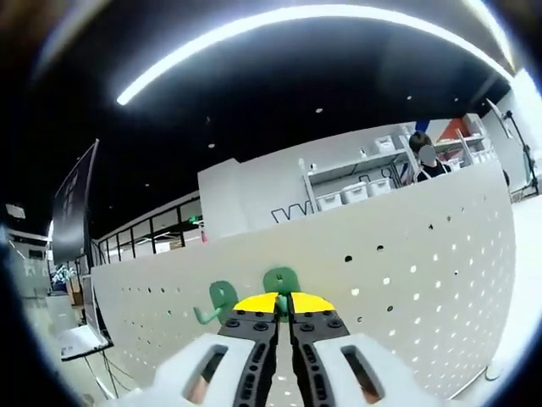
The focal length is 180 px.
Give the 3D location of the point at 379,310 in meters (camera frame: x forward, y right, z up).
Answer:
(0.106, 0.076, -0.078)

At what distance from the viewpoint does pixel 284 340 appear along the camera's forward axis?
11.5cm

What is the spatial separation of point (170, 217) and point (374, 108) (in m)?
4.52

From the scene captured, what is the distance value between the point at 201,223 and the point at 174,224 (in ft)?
2.69

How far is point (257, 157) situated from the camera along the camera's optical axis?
115.13 inches

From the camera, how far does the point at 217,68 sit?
132.1cm

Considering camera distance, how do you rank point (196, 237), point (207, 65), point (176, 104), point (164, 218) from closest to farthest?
point (207, 65)
point (176, 104)
point (196, 237)
point (164, 218)

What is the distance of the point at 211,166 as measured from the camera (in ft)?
9.34

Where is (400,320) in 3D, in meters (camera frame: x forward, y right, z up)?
(0.101, 0.097, -0.091)

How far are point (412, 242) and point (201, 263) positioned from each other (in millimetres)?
170

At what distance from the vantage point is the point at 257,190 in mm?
2750

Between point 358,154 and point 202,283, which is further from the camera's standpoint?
point 358,154

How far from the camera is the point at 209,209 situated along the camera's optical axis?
2665 millimetres

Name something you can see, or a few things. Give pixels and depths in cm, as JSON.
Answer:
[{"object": "green hook", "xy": [280, 281], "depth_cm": 12.2}]

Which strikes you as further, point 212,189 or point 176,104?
point 212,189

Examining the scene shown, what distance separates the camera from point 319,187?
2556 mm

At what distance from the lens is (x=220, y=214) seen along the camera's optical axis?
8.597ft

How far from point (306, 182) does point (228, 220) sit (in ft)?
4.28
